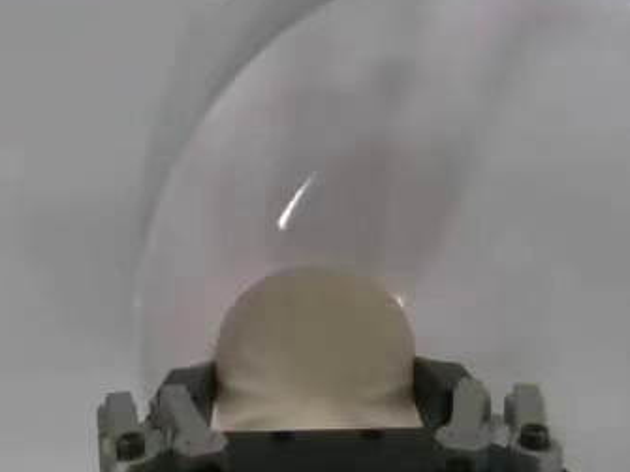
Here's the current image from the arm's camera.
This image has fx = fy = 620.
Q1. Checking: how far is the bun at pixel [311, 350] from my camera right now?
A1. approx. 0.229 metres

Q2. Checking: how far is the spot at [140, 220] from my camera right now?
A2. approx. 0.283 metres

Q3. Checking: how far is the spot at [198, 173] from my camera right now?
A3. approx. 0.259 metres

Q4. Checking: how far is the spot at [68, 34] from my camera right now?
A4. approx. 0.279 metres

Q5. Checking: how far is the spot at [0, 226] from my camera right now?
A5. approx. 0.284 metres

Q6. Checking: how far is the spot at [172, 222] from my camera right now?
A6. approx. 0.259 metres

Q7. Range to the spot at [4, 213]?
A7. approx. 0.283 metres

